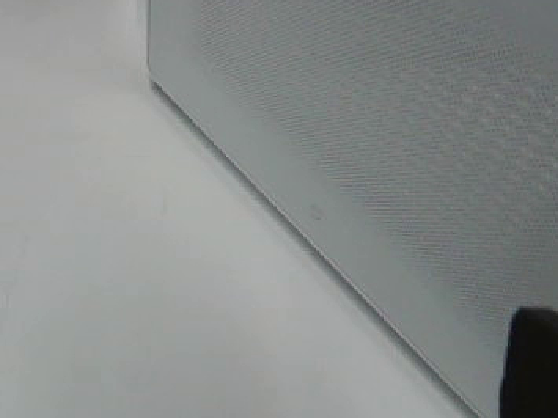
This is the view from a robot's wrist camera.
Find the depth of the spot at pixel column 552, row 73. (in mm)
288 mm.
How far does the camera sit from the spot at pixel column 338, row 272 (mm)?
460 mm.
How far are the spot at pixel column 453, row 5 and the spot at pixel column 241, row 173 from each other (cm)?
22.1 cm.
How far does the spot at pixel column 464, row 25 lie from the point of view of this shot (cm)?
30.8 cm.
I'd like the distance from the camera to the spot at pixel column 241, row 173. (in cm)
50.1 cm.
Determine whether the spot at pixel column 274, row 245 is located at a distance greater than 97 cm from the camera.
No.
